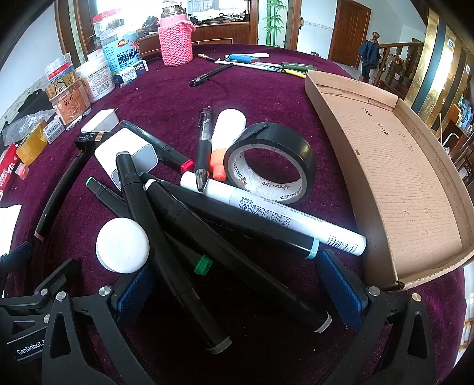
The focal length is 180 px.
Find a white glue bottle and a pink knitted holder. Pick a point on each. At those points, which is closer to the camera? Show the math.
White glue bottle: at (329, 234), depth ≈ 10.4 cm
Pink knitted holder: at (181, 51), depth ≈ 31.1 cm
Depths: 10.4 < 31.1
Closer: white glue bottle
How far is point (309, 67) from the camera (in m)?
0.293
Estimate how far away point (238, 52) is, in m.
0.391
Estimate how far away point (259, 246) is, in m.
0.116
